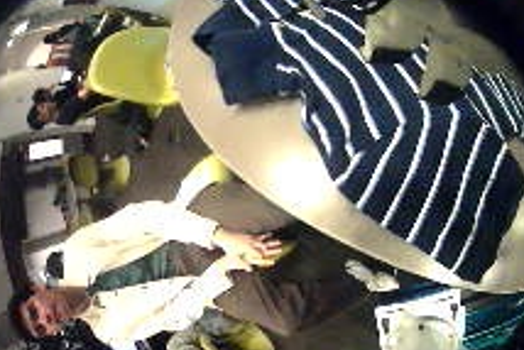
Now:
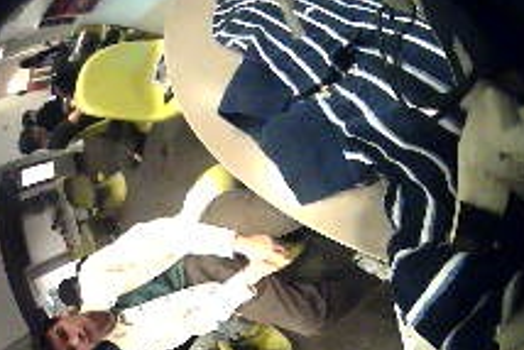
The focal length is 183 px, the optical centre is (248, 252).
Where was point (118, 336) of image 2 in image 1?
[92, 317]
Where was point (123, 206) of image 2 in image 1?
[124, 190]
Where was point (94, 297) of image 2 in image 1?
[75, 273]
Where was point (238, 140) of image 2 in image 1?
[220, 116]
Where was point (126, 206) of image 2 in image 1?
[127, 190]
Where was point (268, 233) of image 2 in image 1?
[250, 228]
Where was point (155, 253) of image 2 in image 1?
[135, 233]
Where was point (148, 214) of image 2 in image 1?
[145, 198]
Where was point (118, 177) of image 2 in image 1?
[123, 160]
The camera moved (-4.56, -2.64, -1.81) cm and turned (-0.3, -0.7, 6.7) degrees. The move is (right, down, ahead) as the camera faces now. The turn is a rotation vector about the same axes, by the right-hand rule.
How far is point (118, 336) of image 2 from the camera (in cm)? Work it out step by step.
Same point in image 1: (92, 317)
Lens distortion: too large to triangulate
Depth by eye ≈ 55.5 cm
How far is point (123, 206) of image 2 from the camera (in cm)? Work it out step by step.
Same point in image 1: (124, 190)
Lens distortion: too large to triangulate
Depth by eye ≈ 240.6 cm
